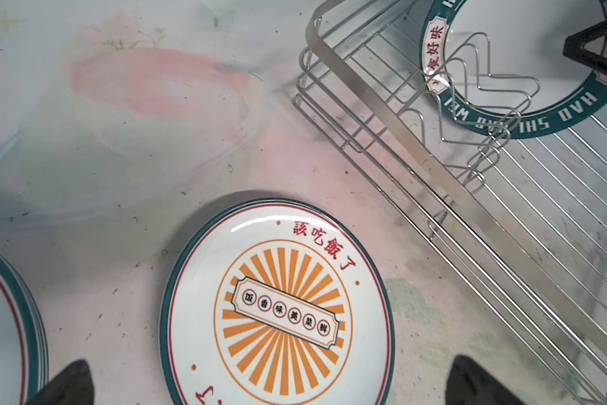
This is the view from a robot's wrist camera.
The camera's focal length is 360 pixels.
Horizontal side of the dish rack at pixel (x=544, y=225) where the fingertips appear: left
The answer for where the dish rack at pixel (x=544, y=225) is vertically in the image relative to the plate at pixel (x=276, y=315) is up.
To place the plate at pixel (x=276, y=315) at the dish rack at pixel (x=544, y=225), the robot would have to move it horizontally to the right in the image.
